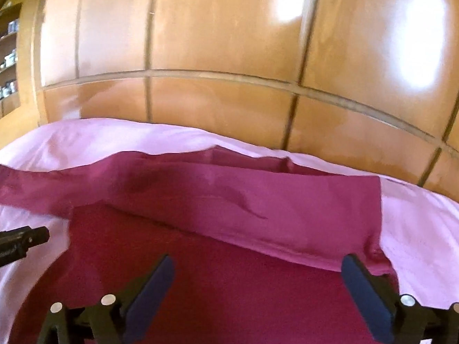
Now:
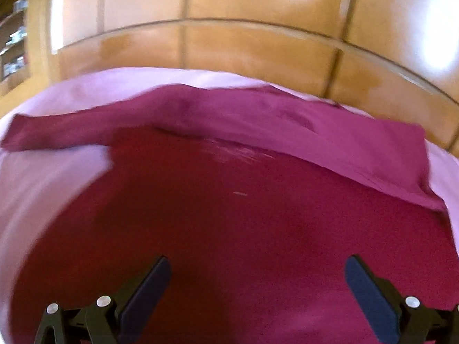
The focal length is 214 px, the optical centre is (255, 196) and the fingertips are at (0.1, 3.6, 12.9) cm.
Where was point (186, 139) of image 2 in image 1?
[134, 219]
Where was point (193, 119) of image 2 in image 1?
[138, 196]
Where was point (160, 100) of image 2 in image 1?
[113, 172]
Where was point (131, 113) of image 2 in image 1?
[88, 186]
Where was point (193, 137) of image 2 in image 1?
[139, 218]
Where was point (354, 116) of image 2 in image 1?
[296, 178]
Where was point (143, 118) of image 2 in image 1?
[98, 193]
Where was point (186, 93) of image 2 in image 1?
[137, 164]
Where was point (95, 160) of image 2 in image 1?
[59, 233]
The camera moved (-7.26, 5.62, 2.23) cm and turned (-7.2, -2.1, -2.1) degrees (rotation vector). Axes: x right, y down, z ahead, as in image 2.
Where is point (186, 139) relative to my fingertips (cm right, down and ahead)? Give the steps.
Match in image 1: (134, 219)
Lens distortion: too large to triangulate
Depth ≈ 22.8 cm
Right of the camera ≈ -7.9 cm
Down from the camera ≈ -6.5 cm
Offset = (right, down, depth) - fingertips = (-7.9, -6.5, 22.8) - (0.1, 3.6, 12.9) = (-8.0, -10.1, 9.9) cm
Between the fingers? no
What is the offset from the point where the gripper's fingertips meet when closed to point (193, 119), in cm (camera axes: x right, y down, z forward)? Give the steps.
Match in image 1: (138, 196)
Lens distortion: too large to triangulate
Depth ≈ 24.0 cm
Right of the camera ≈ -7.6 cm
Down from the camera ≈ -9.3 cm
Offset = (right, down, depth) - fingertips = (-7.6, -9.3, 24.0) - (0.1, 3.6, 12.9) = (-7.7, -12.9, 11.1) cm
Between the fingers? no
